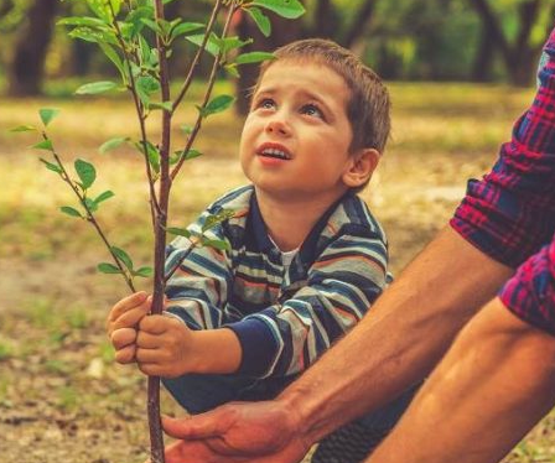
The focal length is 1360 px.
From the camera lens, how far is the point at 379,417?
3.13 m

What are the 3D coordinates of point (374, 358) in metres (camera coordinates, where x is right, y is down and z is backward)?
(0.20, 0.26, -2.79)

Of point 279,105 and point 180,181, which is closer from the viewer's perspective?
point 279,105

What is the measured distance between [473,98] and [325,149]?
25.2 meters

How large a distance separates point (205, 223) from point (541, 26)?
1649 inches

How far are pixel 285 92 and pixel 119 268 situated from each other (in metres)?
0.71

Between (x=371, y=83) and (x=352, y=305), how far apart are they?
56 centimetres

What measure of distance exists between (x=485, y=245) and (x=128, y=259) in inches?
29.1

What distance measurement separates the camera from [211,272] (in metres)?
3.01

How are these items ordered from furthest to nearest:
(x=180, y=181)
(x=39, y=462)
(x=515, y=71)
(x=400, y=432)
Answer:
1. (x=515, y=71)
2. (x=180, y=181)
3. (x=39, y=462)
4. (x=400, y=432)

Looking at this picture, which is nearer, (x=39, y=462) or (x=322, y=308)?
(x=322, y=308)

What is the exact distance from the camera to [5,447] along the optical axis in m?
4.23

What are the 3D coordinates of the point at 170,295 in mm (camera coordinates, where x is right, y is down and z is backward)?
(-238, 142, -3019)

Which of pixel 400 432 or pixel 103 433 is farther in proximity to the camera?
pixel 103 433

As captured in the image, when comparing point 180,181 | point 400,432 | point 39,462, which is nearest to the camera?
point 400,432

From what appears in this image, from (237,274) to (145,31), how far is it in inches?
23.5

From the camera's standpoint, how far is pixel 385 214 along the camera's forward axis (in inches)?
372

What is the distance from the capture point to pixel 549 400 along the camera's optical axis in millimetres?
2176

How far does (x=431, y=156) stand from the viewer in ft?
45.3

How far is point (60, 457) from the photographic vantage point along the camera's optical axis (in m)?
4.11

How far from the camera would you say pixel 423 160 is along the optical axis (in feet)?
44.0

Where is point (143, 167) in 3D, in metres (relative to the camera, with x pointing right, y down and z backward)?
(-1.30, -0.62, -13.15)

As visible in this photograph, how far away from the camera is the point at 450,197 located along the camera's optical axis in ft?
34.0
